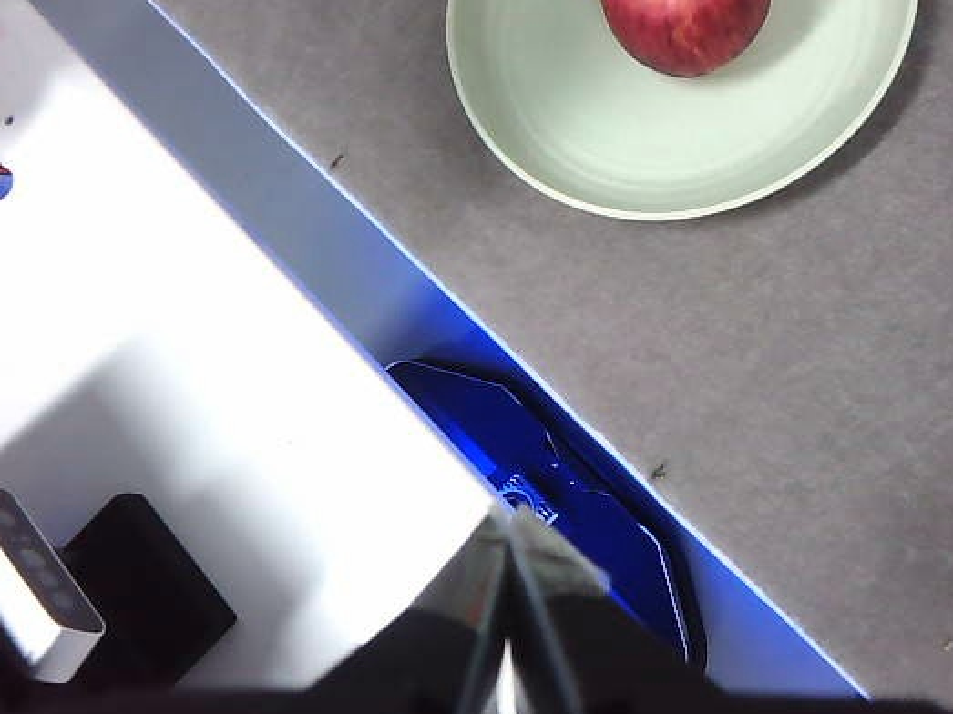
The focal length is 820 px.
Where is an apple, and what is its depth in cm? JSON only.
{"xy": [687, 0], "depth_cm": 31.2}
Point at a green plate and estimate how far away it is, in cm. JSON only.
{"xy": [642, 142], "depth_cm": 37.4}
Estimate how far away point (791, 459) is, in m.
0.342
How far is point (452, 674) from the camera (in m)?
0.082
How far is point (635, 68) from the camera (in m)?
0.381
